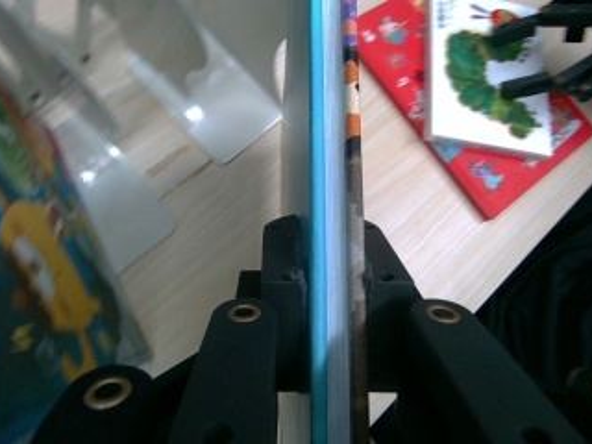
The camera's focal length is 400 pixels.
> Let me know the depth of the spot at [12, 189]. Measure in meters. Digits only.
0.212
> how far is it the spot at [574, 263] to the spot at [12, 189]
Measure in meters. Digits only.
0.551
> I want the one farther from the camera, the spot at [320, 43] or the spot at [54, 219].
spot at [54, 219]
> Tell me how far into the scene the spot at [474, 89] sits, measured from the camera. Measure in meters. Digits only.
0.404
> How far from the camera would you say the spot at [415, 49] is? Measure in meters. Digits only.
0.421
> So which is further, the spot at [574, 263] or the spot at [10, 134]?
spot at [574, 263]
